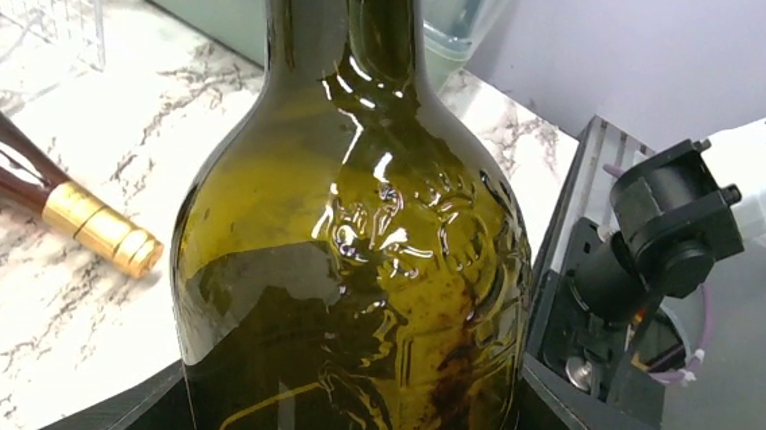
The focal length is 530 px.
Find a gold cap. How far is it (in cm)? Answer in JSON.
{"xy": [74, 210], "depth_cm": 30.0}
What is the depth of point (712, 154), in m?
0.348
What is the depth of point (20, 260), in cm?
31.2
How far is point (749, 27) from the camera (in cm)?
54.4
